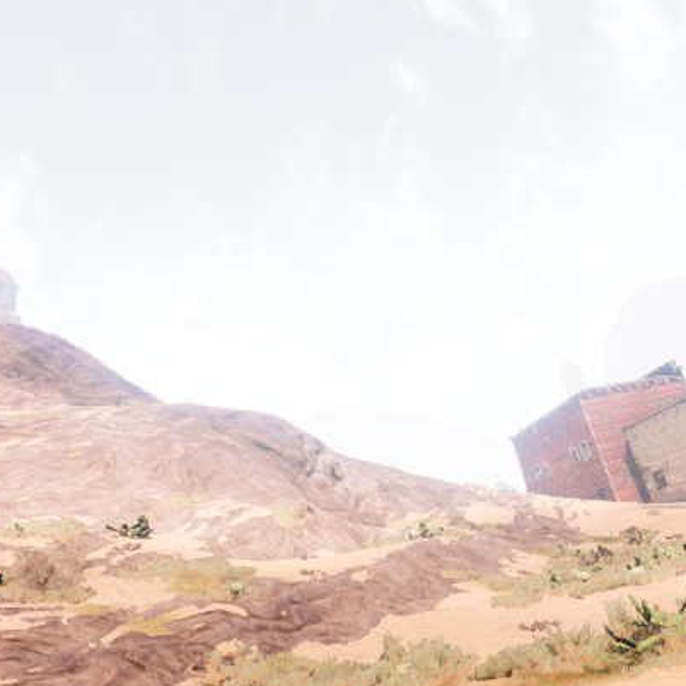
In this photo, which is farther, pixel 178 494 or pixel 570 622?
pixel 178 494

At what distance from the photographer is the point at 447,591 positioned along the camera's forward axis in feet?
42.2

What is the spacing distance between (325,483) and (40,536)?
15560mm

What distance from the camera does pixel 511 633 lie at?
837 centimetres

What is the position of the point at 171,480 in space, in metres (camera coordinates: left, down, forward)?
(5.15, 4.14, 18.81)

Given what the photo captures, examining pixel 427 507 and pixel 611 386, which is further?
pixel 611 386

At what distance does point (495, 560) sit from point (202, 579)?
8592 millimetres

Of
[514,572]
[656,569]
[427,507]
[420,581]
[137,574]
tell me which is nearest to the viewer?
[656,569]

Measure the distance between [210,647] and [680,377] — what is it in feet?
175

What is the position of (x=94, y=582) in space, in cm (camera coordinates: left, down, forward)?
(435, 423, 1134)

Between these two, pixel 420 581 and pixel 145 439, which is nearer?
pixel 420 581

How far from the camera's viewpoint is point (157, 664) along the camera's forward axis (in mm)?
8518

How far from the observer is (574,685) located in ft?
16.4

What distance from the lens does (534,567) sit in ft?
52.7

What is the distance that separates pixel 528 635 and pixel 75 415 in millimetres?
20991

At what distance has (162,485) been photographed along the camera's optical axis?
18.4 metres

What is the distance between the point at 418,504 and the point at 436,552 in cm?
1423

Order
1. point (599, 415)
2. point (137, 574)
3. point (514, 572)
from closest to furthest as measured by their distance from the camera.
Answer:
point (137, 574)
point (514, 572)
point (599, 415)

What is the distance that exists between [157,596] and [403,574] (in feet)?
17.1

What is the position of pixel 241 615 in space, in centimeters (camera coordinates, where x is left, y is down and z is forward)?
(153, 436, 996)

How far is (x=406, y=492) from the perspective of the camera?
3001 centimetres

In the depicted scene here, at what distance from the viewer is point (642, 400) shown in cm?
4854

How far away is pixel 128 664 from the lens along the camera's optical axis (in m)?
8.39
